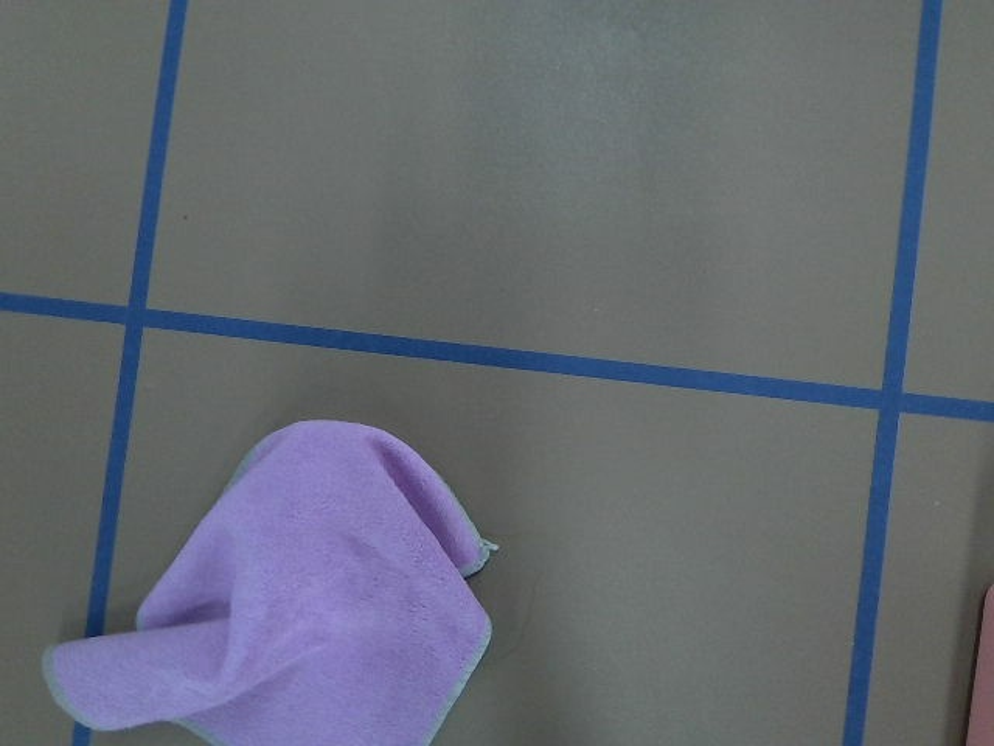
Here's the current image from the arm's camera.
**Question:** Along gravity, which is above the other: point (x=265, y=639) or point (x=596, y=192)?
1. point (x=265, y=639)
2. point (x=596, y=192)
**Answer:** 1. point (x=265, y=639)

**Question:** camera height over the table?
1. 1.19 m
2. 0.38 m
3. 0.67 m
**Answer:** 2. 0.38 m

